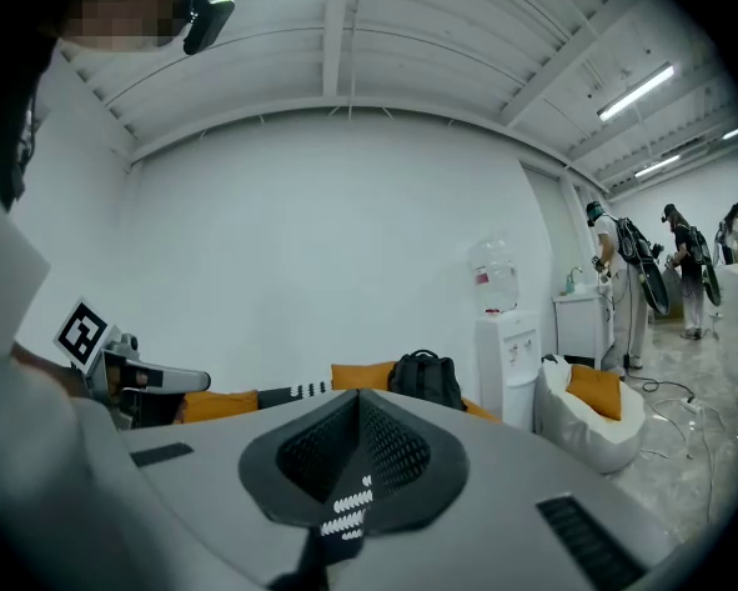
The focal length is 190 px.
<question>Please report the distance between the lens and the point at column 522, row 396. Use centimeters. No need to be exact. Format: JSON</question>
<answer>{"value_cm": 88}</answer>
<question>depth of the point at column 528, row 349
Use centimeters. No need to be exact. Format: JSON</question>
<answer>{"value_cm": 91}</answer>
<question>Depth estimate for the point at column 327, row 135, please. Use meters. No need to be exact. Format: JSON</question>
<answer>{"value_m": 1.24}</answer>
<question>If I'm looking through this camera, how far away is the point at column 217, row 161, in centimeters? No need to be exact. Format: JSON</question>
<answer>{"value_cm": 105}</answer>
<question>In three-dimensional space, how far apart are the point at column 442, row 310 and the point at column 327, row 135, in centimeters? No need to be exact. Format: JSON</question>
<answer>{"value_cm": 162}</answer>
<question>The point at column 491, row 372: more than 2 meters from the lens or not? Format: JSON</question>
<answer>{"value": false}</answer>
